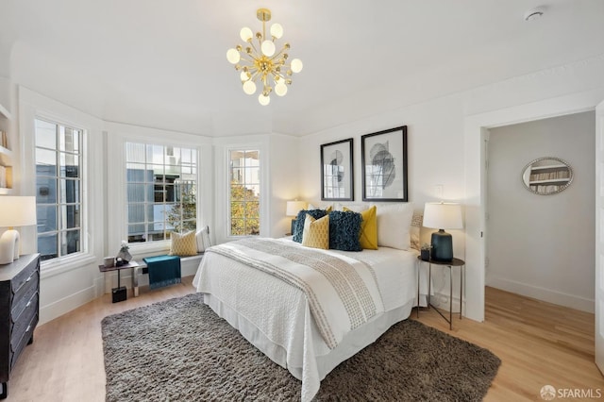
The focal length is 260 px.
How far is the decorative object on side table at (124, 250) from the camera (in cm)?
341.4
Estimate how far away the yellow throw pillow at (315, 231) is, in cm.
281.8
